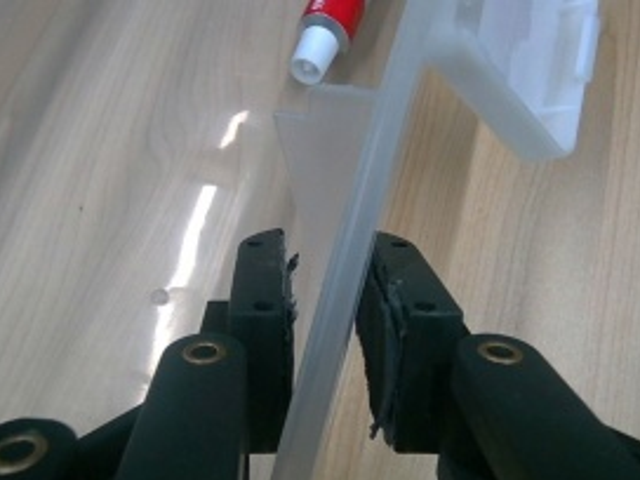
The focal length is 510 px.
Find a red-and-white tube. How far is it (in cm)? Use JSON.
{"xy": [332, 38], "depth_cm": 18.8}
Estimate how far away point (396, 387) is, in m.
0.081
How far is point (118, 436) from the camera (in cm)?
6.7
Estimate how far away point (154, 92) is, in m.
0.214
